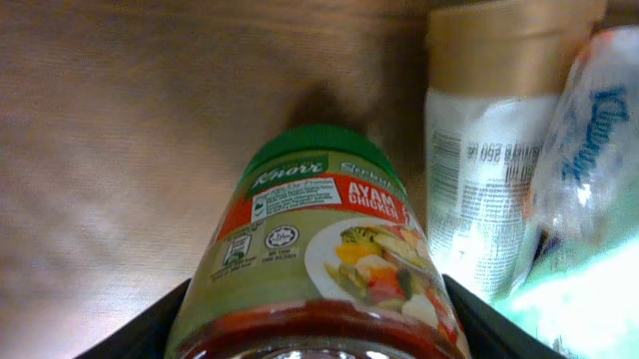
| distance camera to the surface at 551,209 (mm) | 94 |
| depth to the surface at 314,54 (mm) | 132 |
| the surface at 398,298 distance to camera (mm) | 61 |
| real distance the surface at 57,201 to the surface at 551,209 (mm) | 217 |
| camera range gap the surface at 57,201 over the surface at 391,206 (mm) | 80 |
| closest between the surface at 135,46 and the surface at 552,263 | surface at 552,263 |
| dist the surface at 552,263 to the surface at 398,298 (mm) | 76 |
